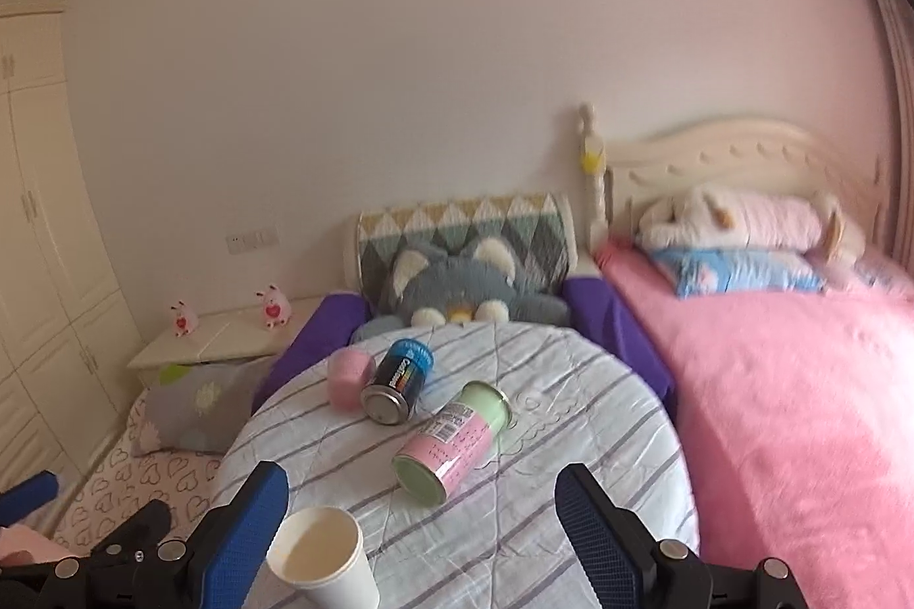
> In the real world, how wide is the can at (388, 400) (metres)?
I'd estimate 0.059 m.
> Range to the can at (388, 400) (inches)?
Close to 18.8 in.
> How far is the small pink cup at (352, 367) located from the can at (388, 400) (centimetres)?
It comes to 8.7 cm.
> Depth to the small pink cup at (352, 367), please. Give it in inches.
It's about 21.1 in away.
